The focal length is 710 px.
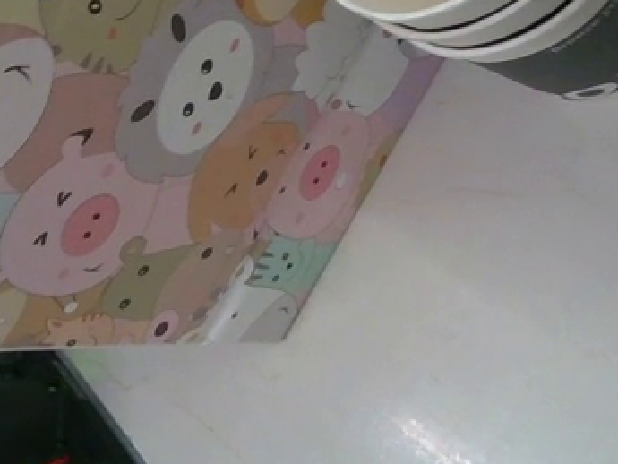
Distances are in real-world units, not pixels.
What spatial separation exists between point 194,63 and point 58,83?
50 mm

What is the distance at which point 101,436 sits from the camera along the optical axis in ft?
1.54

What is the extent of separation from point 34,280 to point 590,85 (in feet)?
0.71

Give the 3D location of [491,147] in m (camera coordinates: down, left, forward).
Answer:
(-0.039, -0.084, 0.324)

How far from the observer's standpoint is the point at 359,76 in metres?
0.31

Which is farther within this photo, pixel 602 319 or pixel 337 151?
pixel 337 151

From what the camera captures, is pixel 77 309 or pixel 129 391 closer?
pixel 77 309

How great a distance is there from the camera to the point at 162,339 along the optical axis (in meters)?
0.32

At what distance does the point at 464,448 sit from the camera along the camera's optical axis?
12.51 inches

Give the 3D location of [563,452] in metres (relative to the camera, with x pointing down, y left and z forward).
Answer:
(0.089, -0.103, 0.291)

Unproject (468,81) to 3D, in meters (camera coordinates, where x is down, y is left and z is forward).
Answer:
(-0.072, -0.076, 0.334)

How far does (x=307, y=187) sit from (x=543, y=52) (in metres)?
0.14

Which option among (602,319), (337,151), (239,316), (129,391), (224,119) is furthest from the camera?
(129,391)

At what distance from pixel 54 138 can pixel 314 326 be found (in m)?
0.20

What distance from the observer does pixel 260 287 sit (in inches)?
13.80

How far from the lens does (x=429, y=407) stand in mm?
331

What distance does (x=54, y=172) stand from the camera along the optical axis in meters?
0.22

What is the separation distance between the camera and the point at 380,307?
0.35m

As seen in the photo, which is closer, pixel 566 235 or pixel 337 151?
pixel 566 235

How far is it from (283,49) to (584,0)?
0.368 feet

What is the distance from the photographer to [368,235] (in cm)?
36.2

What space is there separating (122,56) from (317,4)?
0.280 feet

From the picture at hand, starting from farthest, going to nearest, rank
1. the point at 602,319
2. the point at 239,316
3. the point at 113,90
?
the point at 239,316 > the point at 602,319 > the point at 113,90
